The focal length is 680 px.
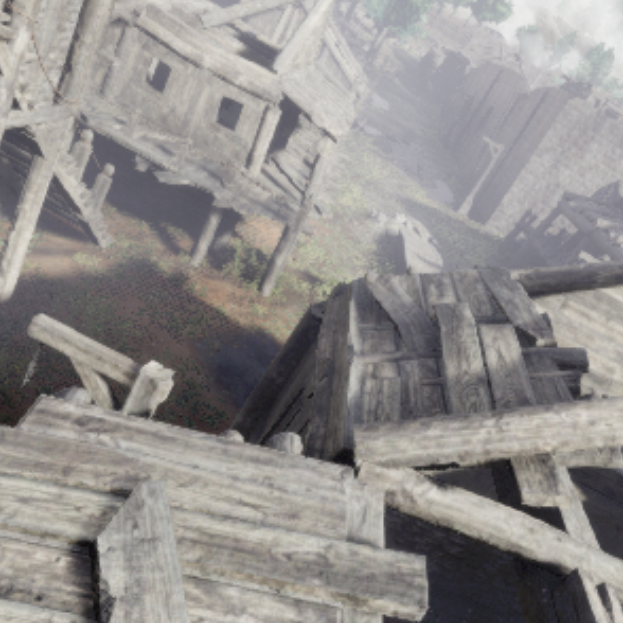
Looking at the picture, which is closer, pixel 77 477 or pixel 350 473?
pixel 77 477

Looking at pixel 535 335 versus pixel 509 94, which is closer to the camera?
pixel 535 335

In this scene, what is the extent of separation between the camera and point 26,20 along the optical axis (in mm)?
10666

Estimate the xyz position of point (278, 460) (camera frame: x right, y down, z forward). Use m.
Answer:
(-0.25, 1.25, 5.79)

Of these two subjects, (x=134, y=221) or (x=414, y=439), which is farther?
(x=134, y=221)

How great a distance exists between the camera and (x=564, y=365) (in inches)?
302

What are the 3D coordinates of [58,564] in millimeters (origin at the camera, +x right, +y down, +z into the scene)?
(-1524, 1550, 4364)

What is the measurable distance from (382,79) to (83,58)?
61002mm

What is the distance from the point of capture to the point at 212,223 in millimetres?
20186

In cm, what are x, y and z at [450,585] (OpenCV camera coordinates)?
(281, 544, 1330)

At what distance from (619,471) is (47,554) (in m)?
6.98

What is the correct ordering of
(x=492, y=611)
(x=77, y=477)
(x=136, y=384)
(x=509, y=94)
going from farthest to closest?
(x=509, y=94) > (x=492, y=611) > (x=136, y=384) > (x=77, y=477)

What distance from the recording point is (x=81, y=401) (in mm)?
5962

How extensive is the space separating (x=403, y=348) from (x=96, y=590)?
15.8 feet

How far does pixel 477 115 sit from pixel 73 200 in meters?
46.8

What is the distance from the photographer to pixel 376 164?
40.7 m

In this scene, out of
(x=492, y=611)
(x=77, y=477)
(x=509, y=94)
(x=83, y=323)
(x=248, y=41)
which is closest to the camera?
(x=77, y=477)

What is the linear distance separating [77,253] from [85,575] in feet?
48.5

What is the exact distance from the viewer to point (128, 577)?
424cm

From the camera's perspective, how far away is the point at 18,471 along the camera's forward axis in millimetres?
4968

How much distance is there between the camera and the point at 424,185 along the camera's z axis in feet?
142

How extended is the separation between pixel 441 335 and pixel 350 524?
3.19 metres

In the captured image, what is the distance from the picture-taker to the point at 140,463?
534 cm
